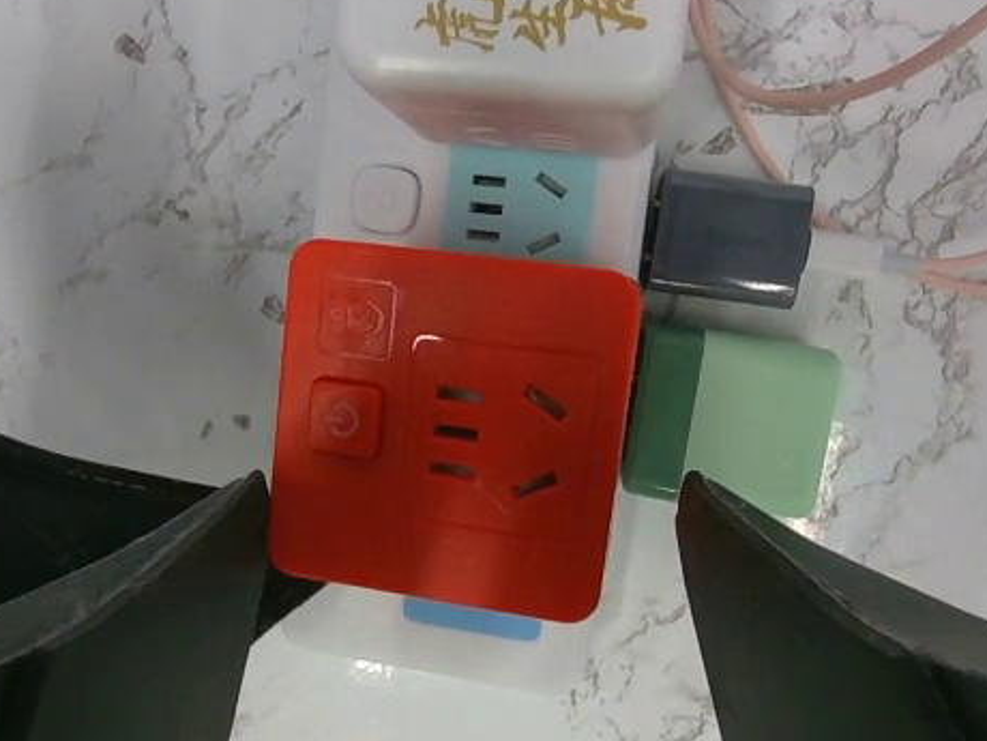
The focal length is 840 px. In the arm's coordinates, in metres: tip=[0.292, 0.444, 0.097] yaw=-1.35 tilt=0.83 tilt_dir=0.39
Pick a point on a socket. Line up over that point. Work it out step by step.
Socket: pixel (490, 654)
Going straight down, the gripper lands at: (470, 499)
Offset right in the image ~ -0.005 m, after correcting for the viewing angle (in raw pixels, the point is right of the landing spot)
Offset up in the image ~ -0.047 m
Image right, in the arm's axes = (cos(yaw), sin(yaw)) = (cos(-1.35), sin(-1.35)) = (0.219, -0.976)
Image up, in the arm's axes = (-sin(yaw), cos(yaw)) = (0.976, 0.219)
Move = offset right * image right + offset up * image up = -0.005 * (0.219, -0.976) + (-0.047) * (0.976, 0.219) = (-0.047, -0.005) m
New position = tip + move = (0.292, 0.444) + (-0.047, -0.005) = (0.245, 0.439) m
Length of the move = sqrt((-0.047)**2 + (-0.005)**2) = 0.047 m
Already lined up (within 0.02 m)? 0.047 >= 0.02, so no
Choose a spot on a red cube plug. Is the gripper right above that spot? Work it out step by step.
Red cube plug: pixel (453, 430)
Going straight down, the gripper lands at: (470, 499)
Offset right in the image ~ -0.001 m
Offset up in the image ~ 0.014 m
Image right, in the arm's axes = (cos(yaw), sin(yaw)) = (cos(-1.35), sin(-1.35)) = (0.219, -0.976)
Image up, in the arm's axes = (-sin(yaw), cos(yaw)) = (0.976, 0.219)
Move = offset right * image right + offset up * image up = -0.001 * (0.219, -0.976) + 0.014 * (0.976, 0.219) = (0.013, 0.004) m
New position = tip + move = (0.292, 0.444) + (0.013, 0.004) = (0.305, 0.448) m
Length of the move = sqrt(0.013**2 + 0.004**2) = 0.014 m
Lined up (within 0.02 m)? 0.014 < 0.02, so yes
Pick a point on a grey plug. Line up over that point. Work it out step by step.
Grey plug: pixel (726, 235)
Going straight down, the gripper lands at: (470, 499)
Offset right in the image ~ 0.048 m
Offset up in the image ~ 0.052 m
Image right, in the arm's axes = (cos(yaw), sin(yaw)) = (cos(-1.35), sin(-1.35)) = (0.219, -0.976)
Image up, in the arm's axes = (-sin(yaw), cos(yaw)) = (0.976, 0.219)
Move = offset right * image right + offset up * image up = 0.048 * (0.219, -0.976) + 0.052 * (0.976, 0.219) = (0.061, -0.035) m
New position = tip + move = (0.292, 0.444) + (0.061, -0.035) = (0.353, 0.409) m
Length of the move = sqrt(0.061**2 + (-0.035)**2) = 0.070 m
Already lined up (within 0.02 m)? 0.070 >= 0.02, so no
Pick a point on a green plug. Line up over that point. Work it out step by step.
Green plug: pixel (734, 422)
Going straight down, the gripper lands at: (470, 499)
Offset right in the image ~ 0.051 m
Offset up in the image ~ 0.010 m
Image right, in the arm's axes = (cos(yaw), sin(yaw)) = (cos(-1.35), sin(-1.35)) = (0.219, -0.976)
Image up, in the arm's axes = (-sin(yaw), cos(yaw)) = (0.976, 0.219)
Move = offset right * image right + offset up * image up = 0.051 * (0.219, -0.976) + 0.010 * (0.976, 0.219) = (0.021, -0.048) m
New position = tip + move = (0.292, 0.444) + (0.021, -0.048) = (0.313, 0.396) m
Length of the move = sqrt(0.021**2 + (-0.048)**2) = 0.052 m
Already lined up (within 0.02 m)? 0.052 >= 0.02, so no
